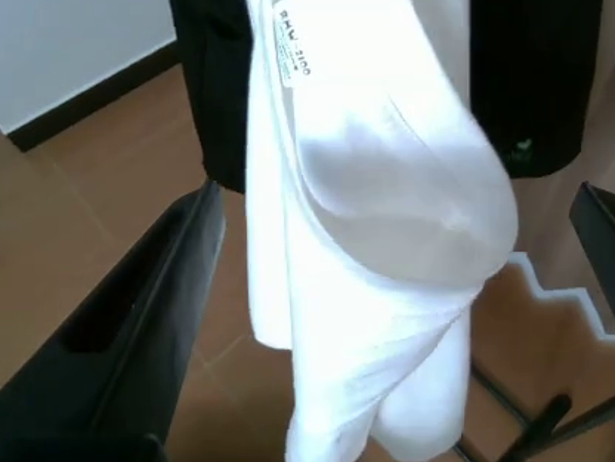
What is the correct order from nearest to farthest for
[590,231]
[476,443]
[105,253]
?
[590,231] < [476,443] < [105,253]

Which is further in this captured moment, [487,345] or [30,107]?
[30,107]

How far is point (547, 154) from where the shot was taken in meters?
0.70

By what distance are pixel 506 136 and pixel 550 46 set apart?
157mm

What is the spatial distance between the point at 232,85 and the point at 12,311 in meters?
1.19

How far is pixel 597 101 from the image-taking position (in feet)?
2.64

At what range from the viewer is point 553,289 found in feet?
4.16

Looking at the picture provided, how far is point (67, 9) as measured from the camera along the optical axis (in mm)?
1569

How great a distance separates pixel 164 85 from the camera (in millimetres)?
1912

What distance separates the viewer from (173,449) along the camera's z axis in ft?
4.09

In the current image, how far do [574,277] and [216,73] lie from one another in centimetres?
104.3

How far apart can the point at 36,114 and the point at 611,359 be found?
192.8 cm

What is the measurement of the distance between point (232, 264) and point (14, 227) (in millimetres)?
703

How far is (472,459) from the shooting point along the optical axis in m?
1.10

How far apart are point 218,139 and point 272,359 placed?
2.557 ft

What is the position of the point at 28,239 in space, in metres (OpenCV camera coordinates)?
(-0.846, 0.024, 1.574)

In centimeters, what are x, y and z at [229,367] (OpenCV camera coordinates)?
(-20.4, 36.8, 133.6)

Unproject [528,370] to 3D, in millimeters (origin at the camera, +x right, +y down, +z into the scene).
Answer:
(568, 360, 1182)

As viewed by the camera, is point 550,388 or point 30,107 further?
point 30,107

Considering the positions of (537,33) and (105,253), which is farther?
(105,253)

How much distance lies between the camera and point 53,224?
1599 millimetres

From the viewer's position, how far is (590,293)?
1.20m

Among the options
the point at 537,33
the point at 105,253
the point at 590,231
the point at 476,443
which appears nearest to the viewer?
the point at 590,231
